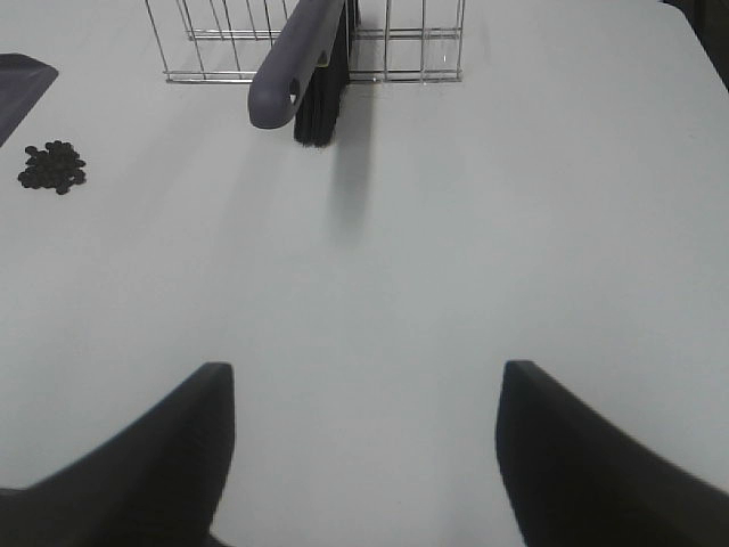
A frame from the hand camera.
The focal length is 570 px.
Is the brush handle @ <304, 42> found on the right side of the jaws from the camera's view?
No.

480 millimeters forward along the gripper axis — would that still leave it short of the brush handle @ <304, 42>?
No.

